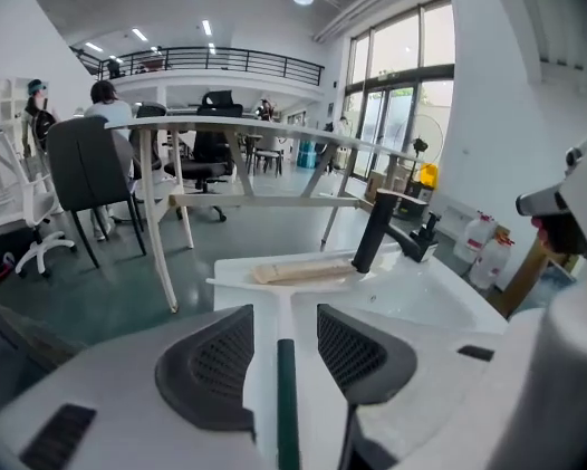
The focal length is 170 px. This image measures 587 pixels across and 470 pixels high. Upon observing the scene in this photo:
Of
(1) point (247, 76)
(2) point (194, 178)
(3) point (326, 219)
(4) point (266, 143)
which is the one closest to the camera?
(2) point (194, 178)

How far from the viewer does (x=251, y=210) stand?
1.628 m

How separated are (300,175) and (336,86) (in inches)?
134.18

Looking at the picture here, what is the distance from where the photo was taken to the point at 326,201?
2.892ft

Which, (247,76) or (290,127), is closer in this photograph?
(290,127)

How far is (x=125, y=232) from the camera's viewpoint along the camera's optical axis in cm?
95.7

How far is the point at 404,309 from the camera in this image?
0.308 metres

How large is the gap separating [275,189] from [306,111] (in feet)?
17.301

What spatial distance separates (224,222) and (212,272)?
59.2 centimetres

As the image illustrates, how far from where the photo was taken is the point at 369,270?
0.362m

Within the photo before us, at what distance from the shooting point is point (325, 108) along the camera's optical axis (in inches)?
181.67

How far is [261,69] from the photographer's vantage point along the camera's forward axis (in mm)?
3753

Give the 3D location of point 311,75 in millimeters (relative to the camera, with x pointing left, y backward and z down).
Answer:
(-710, -4300, -5373)

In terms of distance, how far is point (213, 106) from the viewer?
121.7 cm

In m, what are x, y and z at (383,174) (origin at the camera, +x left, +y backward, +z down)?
(-1.529, -2.572, -0.998)

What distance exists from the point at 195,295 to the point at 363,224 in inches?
68.77

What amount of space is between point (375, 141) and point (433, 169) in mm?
1822

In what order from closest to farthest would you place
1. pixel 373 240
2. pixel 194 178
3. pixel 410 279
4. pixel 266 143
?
pixel 373 240 → pixel 410 279 → pixel 194 178 → pixel 266 143

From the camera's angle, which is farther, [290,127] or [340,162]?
[340,162]

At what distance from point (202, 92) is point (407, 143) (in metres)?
5.954

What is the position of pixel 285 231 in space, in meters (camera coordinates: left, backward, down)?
(0.068, -1.375, -0.027)

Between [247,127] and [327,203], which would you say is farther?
[327,203]

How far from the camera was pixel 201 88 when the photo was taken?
3759 mm
